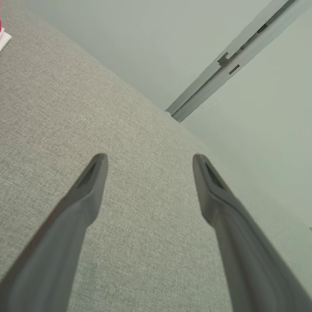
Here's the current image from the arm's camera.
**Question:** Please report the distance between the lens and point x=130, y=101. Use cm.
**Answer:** 34.7 cm.

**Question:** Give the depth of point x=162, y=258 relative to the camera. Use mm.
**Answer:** 211 mm.

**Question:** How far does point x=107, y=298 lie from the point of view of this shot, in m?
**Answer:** 0.162 m.

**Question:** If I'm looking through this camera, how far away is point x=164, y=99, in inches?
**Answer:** 27.8 in.

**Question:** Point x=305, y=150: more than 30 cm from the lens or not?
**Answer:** Yes.

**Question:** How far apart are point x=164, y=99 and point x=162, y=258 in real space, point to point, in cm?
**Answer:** 57.4 cm.

